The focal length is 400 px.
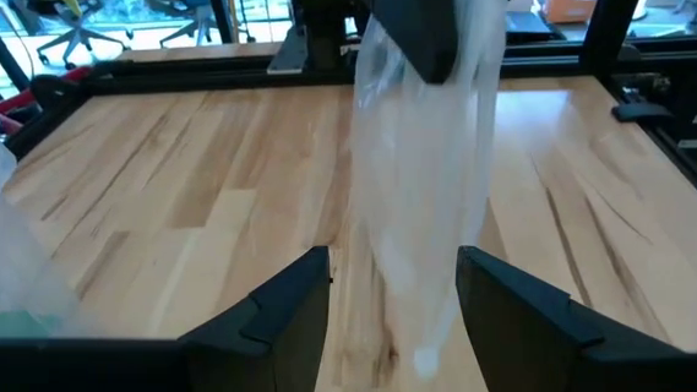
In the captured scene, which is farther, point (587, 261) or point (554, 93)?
point (554, 93)

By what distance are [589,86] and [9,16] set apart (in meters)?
4.063

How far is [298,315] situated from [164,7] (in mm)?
3460

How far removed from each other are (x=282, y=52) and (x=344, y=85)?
128 mm

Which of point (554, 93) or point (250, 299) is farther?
point (554, 93)

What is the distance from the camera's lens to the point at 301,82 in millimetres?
573

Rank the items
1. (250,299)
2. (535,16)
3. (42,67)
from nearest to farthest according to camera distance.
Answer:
(250,299) < (535,16) < (42,67)

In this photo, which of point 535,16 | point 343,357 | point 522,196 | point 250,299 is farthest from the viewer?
point 535,16

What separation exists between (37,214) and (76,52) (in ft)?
11.641

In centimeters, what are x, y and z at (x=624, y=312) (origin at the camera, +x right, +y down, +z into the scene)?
(19.4, 8.2, 27.7)

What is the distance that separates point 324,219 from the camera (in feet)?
1.208

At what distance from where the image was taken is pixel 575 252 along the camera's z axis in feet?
1.045

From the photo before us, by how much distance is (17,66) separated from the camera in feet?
8.361

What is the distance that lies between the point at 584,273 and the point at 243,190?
316 millimetres

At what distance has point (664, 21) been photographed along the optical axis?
80.65 inches

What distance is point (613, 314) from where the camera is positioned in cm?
27.6

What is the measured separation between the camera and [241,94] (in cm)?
57.1

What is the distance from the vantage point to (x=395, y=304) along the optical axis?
296mm

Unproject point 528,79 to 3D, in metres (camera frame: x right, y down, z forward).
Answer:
(0.245, -0.159, 0.539)

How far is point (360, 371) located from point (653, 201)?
30.1 centimetres

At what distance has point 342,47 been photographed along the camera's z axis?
22.66 inches

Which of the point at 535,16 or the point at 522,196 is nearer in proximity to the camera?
the point at 522,196

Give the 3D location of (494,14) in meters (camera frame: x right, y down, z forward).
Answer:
(0.030, -0.038, 0.083)
